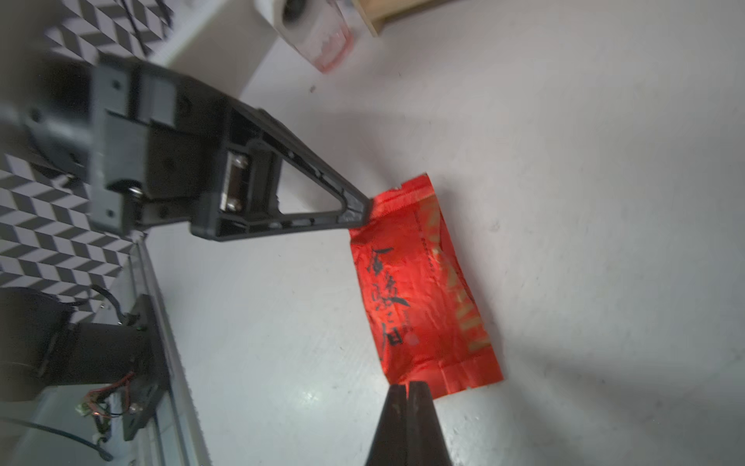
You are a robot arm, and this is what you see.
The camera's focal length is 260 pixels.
Would you mind estimating how wide the red pouch @ (x=430, y=337) is?
Approx. 56 mm.
Give me the range from the camera to the red pouch @ (x=430, y=337).
Approx. 130 mm.
